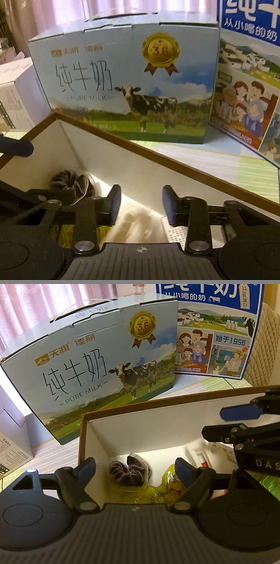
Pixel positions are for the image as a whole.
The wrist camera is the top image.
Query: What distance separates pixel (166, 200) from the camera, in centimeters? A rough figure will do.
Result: 11
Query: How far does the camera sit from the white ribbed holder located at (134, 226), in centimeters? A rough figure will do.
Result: 24
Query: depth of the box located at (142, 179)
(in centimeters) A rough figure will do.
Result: 21
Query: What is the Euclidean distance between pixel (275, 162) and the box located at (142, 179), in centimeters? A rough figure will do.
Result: 23
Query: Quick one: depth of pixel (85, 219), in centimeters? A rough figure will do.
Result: 7
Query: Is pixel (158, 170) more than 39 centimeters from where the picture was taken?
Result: no
